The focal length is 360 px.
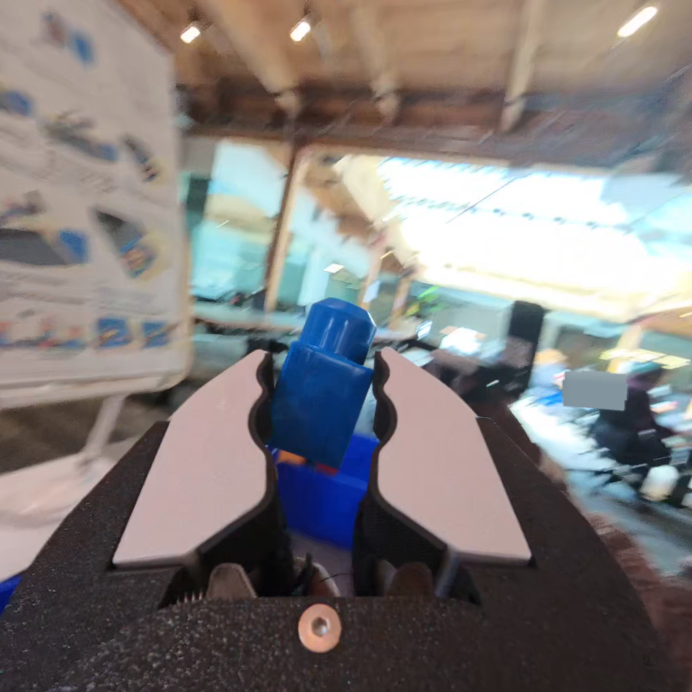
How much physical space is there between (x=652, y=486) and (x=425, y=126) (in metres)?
4.33

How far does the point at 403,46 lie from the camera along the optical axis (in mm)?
3633

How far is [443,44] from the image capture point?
3514 mm

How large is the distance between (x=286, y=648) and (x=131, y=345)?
46.4cm

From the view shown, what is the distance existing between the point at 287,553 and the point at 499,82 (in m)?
4.61

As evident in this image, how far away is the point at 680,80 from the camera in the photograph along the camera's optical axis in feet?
10.80

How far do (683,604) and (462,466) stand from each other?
1.391 feet

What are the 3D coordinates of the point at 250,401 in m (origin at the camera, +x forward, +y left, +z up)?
(0.097, 0.027, -0.016)

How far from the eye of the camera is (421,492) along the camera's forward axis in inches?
2.83

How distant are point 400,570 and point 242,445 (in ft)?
0.14

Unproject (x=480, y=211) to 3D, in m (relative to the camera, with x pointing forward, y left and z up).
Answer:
(5.328, -1.819, 1.806)

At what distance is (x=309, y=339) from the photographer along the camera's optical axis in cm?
13.0

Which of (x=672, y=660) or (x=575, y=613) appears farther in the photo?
(x=672, y=660)

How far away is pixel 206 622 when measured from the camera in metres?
0.05

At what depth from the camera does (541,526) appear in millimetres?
67

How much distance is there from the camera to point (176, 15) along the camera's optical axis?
3897mm

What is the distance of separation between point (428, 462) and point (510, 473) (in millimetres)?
17

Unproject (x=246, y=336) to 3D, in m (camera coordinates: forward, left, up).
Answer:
(2.901, 0.828, 0.056)

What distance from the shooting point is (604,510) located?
2963mm
